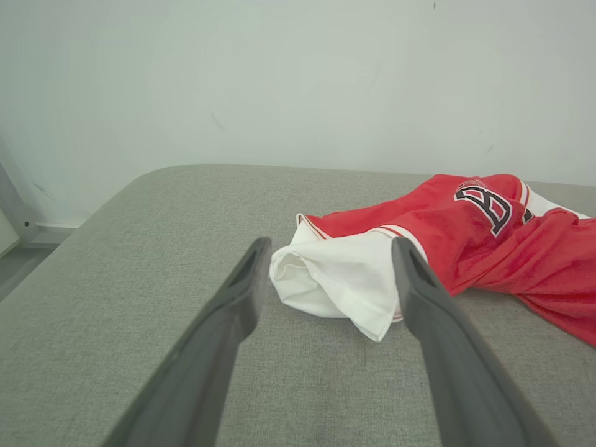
Of the two, pixel (185, 125) and pixel (507, 238), the one nearest the camera is pixel (507, 238).
The straight-line distance between pixel (15, 202) and pixel (185, 125) is 451 millimetres.
The vector from pixel (216, 351) to pixel (507, 238) has a length of 268 millimetres.
The Euclidean distance from pixel (336, 318) to pixel (572, 90) measures 654 millimetres.
The camera is separated from pixel (572, 90) by 515 millimetres.
The camera depth at pixel (336, 318) is 244 millimetres.
